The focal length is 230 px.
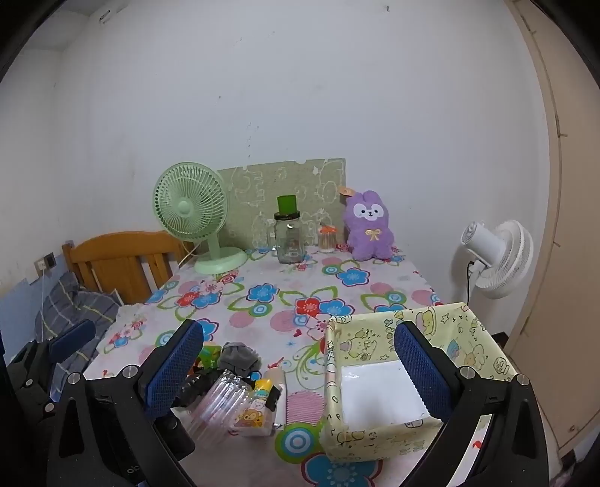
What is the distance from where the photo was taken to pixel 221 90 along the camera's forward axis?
23.04 inches

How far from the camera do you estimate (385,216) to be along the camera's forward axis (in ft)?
2.105

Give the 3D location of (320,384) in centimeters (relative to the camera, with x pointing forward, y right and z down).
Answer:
(28.5, 3.2, 17.6)

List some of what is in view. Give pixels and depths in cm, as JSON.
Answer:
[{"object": "yellow box", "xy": [379, 438], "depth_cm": 12.6}, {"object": "table", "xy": [285, 300], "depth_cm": 49.0}]

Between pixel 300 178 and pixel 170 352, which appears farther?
pixel 300 178

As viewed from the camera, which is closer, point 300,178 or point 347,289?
point 347,289

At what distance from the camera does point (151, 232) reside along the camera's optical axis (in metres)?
0.773

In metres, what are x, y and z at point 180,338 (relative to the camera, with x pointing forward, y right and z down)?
(0.088, -0.052, 0.036)

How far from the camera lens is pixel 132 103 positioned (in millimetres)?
580

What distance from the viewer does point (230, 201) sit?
2.438ft

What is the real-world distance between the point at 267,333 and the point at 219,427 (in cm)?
20.7

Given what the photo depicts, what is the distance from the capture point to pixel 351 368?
0.945 feet

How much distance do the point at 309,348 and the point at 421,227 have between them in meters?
0.622

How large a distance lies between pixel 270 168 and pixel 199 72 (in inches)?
18.08

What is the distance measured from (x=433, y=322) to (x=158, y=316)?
0.543m

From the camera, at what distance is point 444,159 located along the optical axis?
63.3 centimetres

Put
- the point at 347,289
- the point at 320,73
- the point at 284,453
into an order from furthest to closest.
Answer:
the point at 320,73
the point at 347,289
the point at 284,453

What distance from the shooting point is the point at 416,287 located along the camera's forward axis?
1.570 ft
